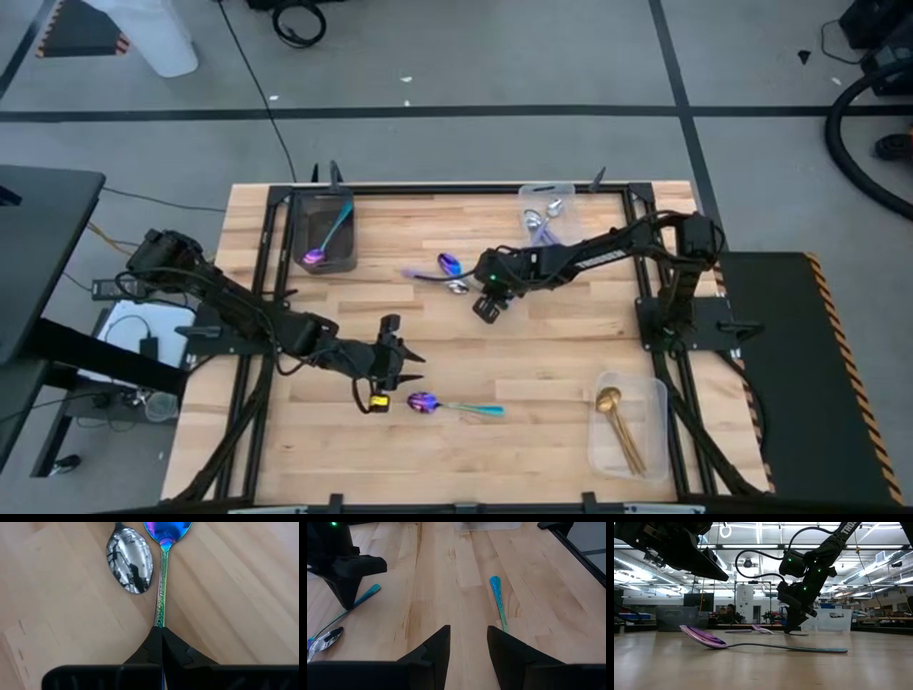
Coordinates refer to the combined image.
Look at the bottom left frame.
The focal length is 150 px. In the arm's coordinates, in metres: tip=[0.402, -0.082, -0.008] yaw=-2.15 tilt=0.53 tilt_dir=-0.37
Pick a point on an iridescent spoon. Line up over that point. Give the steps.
Iridescent spoon: at (164, 577)
Going straight down, the gripper lands at: (163, 632)
Gap right in the picture ≈ 0.001 m
Gap up in the picture ≈ 0.039 m
Picture right, in the arm's axes = (cos(yaw), sin(yaw)) = (cos(-2.15), sin(-2.15)) = (-0.547, -0.837)
Picture up, in the arm's axes = (-sin(yaw), cos(yaw)) = (0.837, -0.547)
Move = gap right · picture right + gap up · picture up = 0.001 · (-0.547, -0.837) + 0.039 · (0.837, -0.547) = (0.032, -0.022) m
Target = tip + move = (0.402, -0.082) + (0.032, -0.022) = (0.434, -0.104) m
Length of the move = √(0.032² + (-0.022)²) = 0.039 m
Lined up before moving (within 0.02 m)? 0.039 ≥ 0.02, so no
